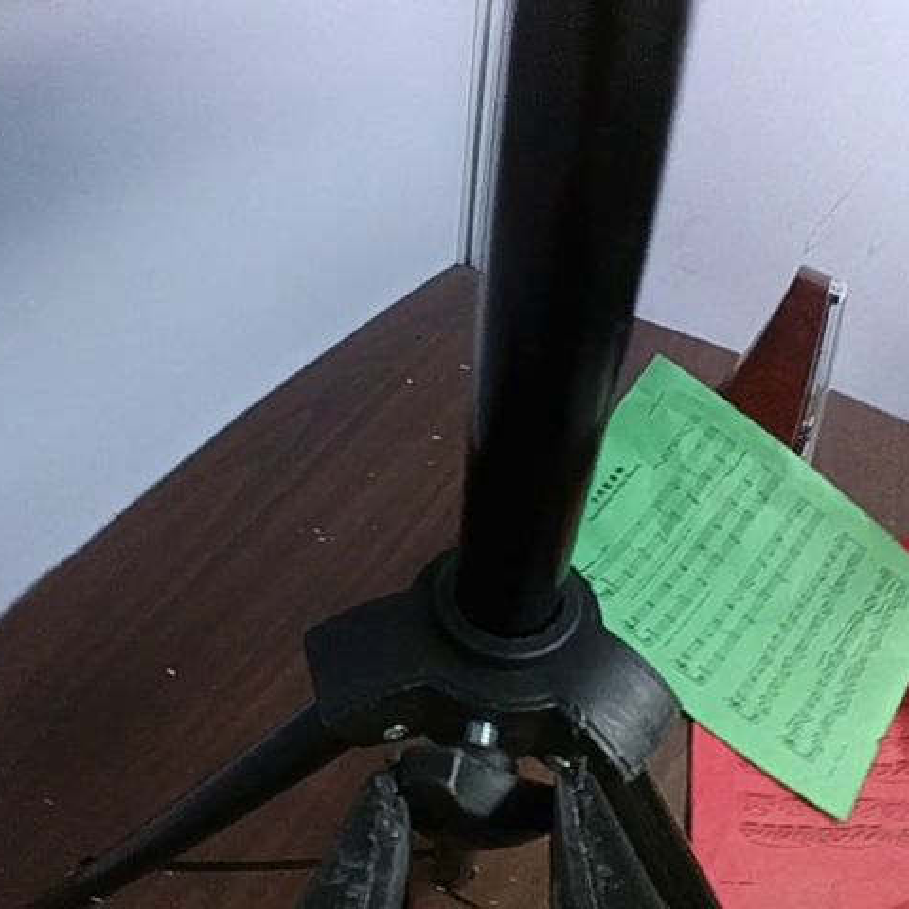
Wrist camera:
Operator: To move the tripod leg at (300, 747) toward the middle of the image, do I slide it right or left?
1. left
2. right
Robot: 2
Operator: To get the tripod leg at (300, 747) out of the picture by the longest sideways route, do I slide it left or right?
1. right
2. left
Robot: 1
